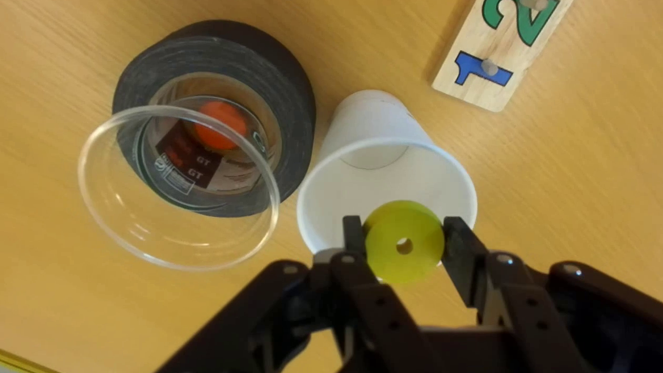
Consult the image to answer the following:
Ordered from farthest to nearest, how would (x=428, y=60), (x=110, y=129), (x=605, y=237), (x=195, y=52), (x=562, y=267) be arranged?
(x=605, y=237) → (x=428, y=60) → (x=195, y=52) → (x=110, y=129) → (x=562, y=267)

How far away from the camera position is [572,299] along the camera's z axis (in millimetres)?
113

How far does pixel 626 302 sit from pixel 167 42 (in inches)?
8.78

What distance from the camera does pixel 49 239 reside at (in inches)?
13.50

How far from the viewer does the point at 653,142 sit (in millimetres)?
286

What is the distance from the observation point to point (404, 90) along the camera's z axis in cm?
26.8

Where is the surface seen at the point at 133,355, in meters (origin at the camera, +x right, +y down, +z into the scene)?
(-0.223, 0.191, 0.436)

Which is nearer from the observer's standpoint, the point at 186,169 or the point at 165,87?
the point at 165,87

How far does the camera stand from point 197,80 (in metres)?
0.220

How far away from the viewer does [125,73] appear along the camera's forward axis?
0.705 feet

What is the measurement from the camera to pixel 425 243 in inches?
6.62

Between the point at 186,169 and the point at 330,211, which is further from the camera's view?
the point at 186,169

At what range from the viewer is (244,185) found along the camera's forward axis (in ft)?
0.855

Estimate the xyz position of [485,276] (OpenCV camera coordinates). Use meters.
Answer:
(0.049, 0.029, 0.122)

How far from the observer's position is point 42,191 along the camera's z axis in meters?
0.316

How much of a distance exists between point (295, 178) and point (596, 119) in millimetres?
220

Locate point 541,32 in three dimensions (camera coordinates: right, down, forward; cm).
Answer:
(12.8, -9.4, 23.5)

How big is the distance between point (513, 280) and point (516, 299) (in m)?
0.018

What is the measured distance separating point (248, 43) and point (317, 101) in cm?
7.1

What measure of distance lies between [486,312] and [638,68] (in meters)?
0.240

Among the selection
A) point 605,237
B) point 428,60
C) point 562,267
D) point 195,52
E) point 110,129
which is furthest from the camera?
point 605,237

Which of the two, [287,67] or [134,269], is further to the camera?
[134,269]

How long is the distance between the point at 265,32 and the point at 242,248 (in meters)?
0.137
